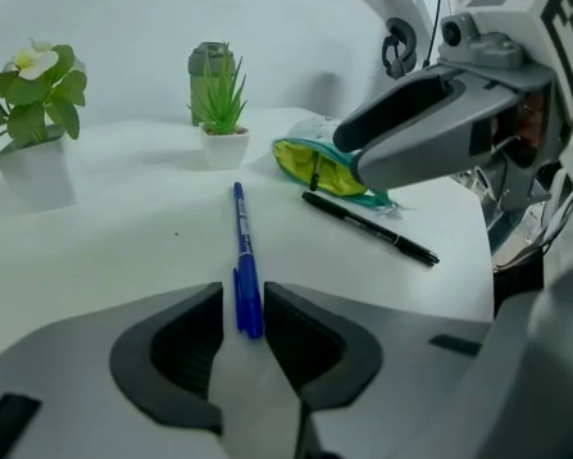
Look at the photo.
Along the viewing direction, how far away is the blue pen? No need to be exact. Not visible? Then just say 'none'.
14 centimetres
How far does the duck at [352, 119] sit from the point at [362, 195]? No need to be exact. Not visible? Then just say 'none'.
none
is the point at [299, 218] nearer to camera compared to the point at [69, 119]
No
